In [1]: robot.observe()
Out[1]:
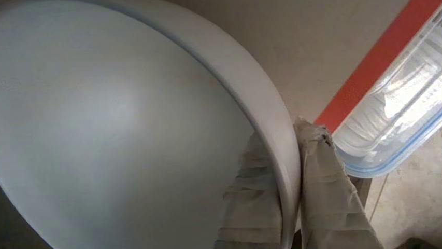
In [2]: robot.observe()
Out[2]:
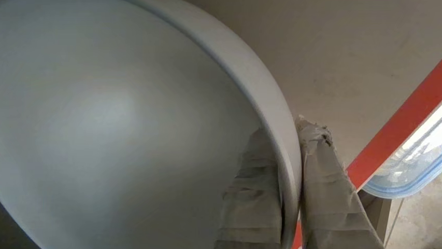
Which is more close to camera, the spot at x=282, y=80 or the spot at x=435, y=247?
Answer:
spot at x=282, y=80
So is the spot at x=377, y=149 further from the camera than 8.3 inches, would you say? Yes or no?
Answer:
no
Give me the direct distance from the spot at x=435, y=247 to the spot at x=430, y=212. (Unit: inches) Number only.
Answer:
3.0
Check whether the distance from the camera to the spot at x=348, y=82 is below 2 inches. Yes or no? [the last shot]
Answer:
no
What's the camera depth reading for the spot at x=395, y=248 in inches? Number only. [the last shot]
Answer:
24.6
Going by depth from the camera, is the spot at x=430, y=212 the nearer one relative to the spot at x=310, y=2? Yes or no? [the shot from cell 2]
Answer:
no
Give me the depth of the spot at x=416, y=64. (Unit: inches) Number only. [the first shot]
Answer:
11.0
